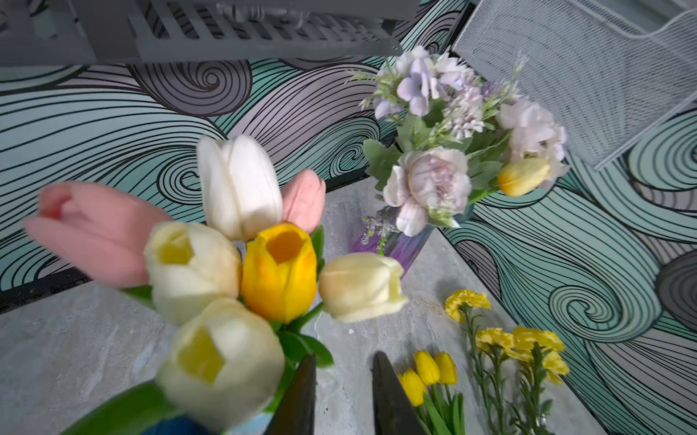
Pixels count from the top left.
1. What advance is still needed to bring the fingertips level with the yellow tulip bud located at [521, 175]? Reply in plain English.
I'd say 176 mm.
2. Move the jaws to point at the yellow tulip bud located at [521, 175]: how far each way? Reply in plain English.
Go 179 mm to the right and 16 mm up.
